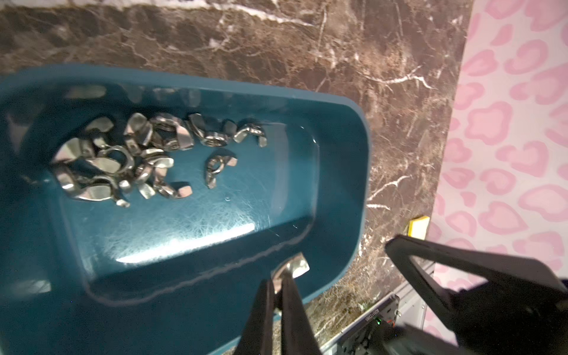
Estimate the distance that separates the storage box located at (362, 184) and the single wing nut located at (293, 268).
around 0.13 meters
what depth is the storage box located at (362, 184) at
around 0.19 meters
Give me the depth of the single wing nut located at (293, 268).
around 0.10 meters
Could you estimate how much farther the surface at (485, 80) is from the camera than the surface at (236, 162)?
around 0.27 meters
The surface at (206, 32) is how far from the camera?
around 0.15 meters
Tell me how far into the scene the surface at (101, 296) sits, measured from the camera.
around 0.14 meters
